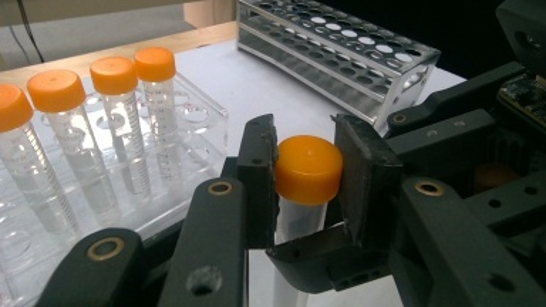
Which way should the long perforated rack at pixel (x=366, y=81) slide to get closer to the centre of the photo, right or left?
Left

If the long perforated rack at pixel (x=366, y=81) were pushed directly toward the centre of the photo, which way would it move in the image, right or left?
Left

